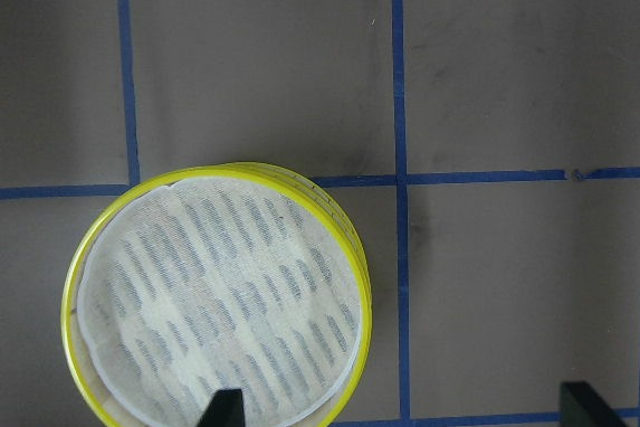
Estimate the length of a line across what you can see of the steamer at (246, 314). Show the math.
Real size ≈ 22.6 cm
Endpoints: (62, 294), (371, 328)
Size in pixels = sqrt((371 - 62)^2 + (328 - 294)^2) = 311 px
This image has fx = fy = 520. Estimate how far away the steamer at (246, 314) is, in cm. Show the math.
Distance from the camera = focal length * real size / size in pixels = 520 * 22.6 / 311 = 37.8 cm
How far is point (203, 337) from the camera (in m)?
0.413
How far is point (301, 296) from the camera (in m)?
0.411
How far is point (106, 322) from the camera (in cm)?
39.9
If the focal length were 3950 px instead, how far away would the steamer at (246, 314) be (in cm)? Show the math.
Distance from the camera = focal length * real size / size in pixels = 3950 * 22.6 / 311 = 287.0 cm
